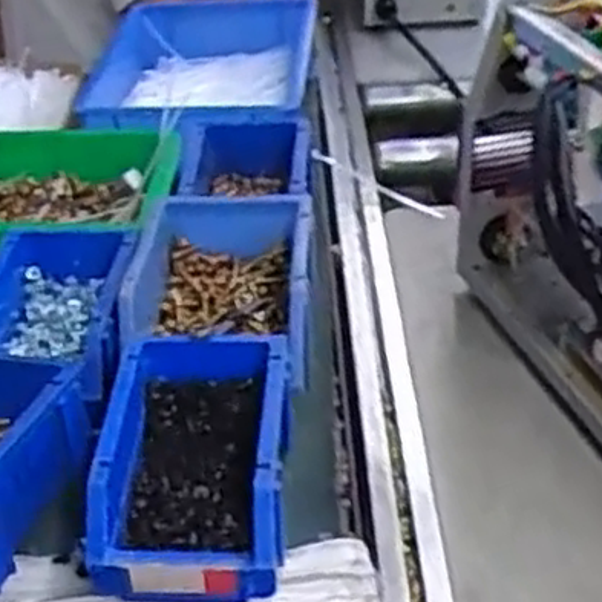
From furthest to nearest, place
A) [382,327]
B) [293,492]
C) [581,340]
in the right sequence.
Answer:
[382,327], [581,340], [293,492]

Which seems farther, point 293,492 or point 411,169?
point 411,169

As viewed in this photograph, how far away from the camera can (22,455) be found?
23.08 inches

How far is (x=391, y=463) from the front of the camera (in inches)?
28.24

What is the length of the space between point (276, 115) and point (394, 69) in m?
0.468

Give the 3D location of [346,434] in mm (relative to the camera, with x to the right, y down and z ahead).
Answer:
(29, 86, 697)

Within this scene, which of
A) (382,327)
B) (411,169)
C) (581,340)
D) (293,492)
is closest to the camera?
(293,492)

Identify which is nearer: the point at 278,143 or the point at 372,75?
the point at 278,143

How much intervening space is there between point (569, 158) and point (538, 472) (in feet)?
0.646

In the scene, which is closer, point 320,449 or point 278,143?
point 320,449

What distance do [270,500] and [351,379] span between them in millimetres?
213

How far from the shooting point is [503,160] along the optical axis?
82.1cm

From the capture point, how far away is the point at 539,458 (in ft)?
2.293

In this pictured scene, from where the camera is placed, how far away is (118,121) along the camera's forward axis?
98.6 centimetres

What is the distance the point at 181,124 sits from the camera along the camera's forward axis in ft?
3.160

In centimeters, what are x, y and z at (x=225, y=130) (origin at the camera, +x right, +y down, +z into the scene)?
(-6.8, -15.3, 95.7)

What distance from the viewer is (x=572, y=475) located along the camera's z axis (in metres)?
0.675

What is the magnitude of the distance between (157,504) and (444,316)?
32.8cm

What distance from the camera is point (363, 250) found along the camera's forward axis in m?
0.937

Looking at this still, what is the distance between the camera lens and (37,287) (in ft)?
2.630

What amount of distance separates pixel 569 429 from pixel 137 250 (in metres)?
0.334

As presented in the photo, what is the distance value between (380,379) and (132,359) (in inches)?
9.02

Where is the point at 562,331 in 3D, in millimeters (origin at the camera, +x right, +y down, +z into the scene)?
(181, 21, 755)
